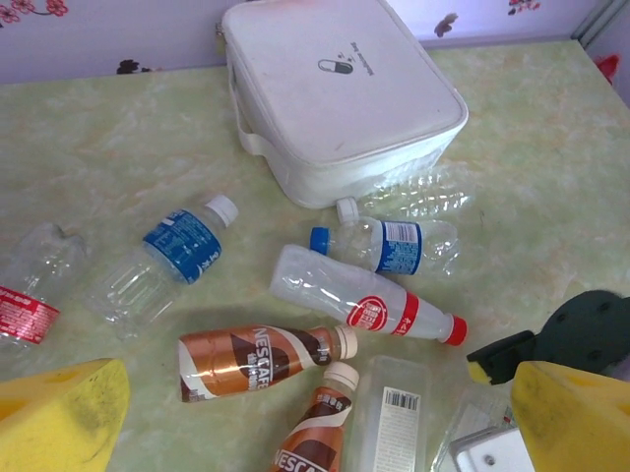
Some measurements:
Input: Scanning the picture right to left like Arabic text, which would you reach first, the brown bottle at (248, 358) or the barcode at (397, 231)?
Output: the barcode
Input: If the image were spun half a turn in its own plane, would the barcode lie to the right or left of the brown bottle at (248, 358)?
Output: left
